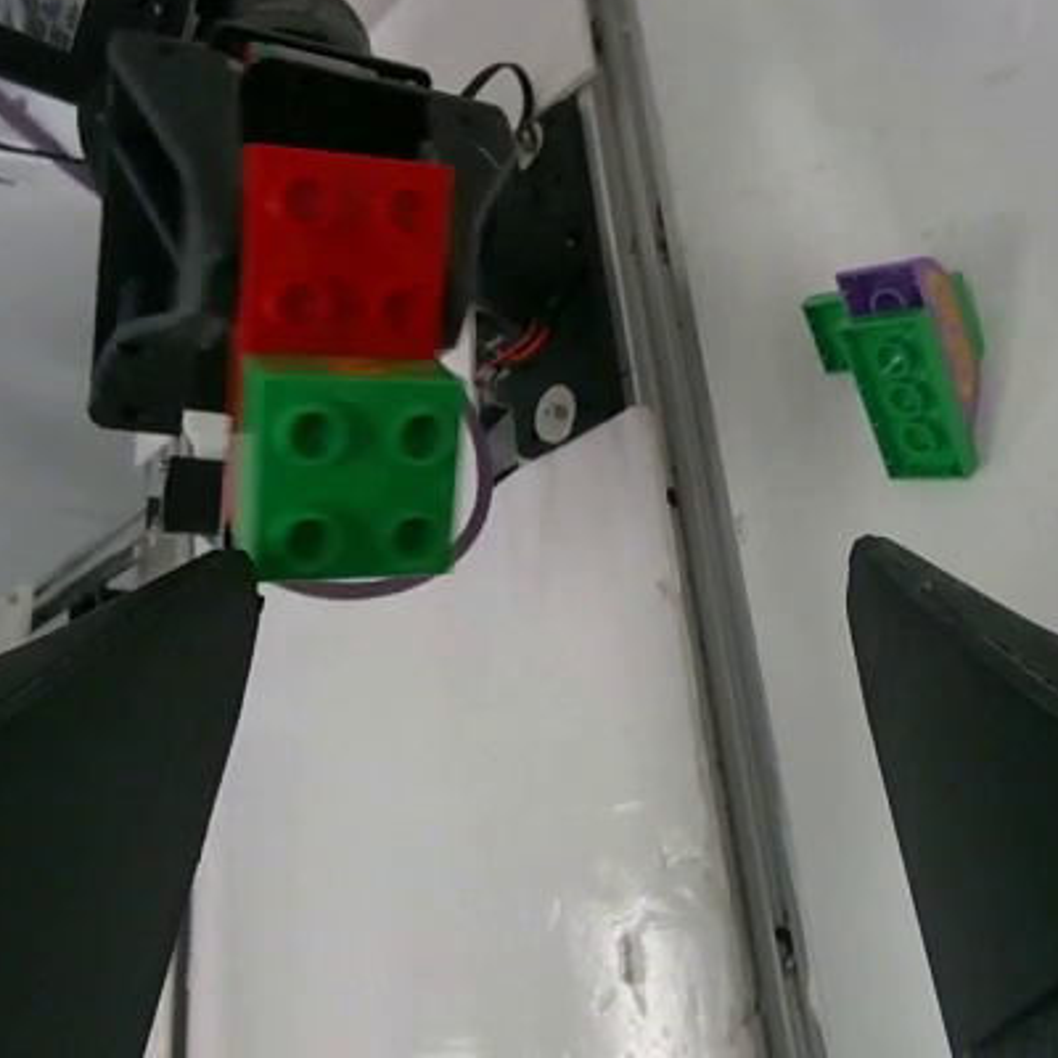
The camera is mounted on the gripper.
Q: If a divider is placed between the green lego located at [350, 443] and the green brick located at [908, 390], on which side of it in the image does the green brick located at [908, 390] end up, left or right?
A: right
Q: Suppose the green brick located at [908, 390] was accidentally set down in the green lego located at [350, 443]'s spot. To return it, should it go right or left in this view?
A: right
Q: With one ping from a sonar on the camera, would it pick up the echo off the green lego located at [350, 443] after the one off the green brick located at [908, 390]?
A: no
